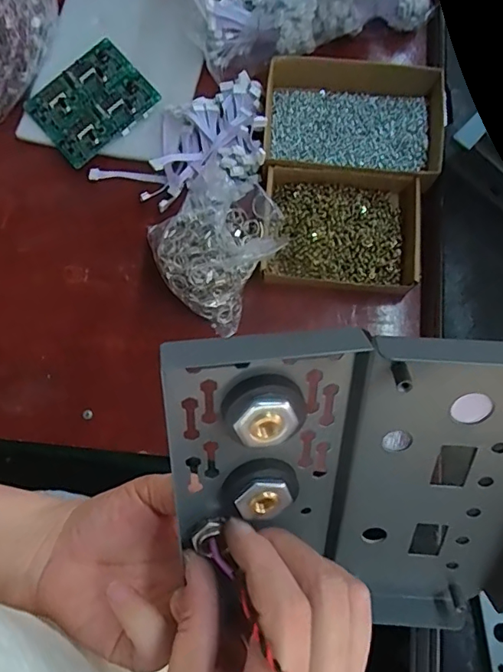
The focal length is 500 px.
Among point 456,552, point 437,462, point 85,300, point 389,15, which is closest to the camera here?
point 437,462

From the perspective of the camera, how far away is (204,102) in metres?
0.613

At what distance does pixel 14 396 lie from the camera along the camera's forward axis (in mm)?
553

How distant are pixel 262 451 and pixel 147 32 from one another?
666mm

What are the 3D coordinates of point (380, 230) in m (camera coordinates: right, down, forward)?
(0.151, -0.124, 0.582)

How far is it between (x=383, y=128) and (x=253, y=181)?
0.586 ft

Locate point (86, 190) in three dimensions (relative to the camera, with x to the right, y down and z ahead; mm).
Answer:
(-202, -178, 611)

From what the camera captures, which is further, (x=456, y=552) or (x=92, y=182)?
(x=92, y=182)

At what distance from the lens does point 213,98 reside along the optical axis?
2.021 feet

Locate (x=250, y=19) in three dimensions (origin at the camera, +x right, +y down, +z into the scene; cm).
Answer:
(-0.1, -39.2, 61.8)

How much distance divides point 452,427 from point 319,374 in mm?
56

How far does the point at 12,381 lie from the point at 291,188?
0.393 metres

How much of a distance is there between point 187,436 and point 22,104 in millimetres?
611

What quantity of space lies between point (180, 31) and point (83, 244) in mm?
310

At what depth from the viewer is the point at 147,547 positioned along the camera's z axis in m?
0.253

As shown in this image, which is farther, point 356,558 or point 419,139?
point 419,139

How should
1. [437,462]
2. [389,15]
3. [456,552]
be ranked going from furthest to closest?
1. [389,15]
2. [456,552]
3. [437,462]

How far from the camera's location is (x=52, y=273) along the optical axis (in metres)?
0.587

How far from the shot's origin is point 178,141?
0.619 m

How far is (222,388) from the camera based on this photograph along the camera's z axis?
181 millimetres

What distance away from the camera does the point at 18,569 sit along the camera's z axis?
252mm

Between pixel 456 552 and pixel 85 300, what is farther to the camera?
pixel 85 300

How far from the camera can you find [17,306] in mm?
578
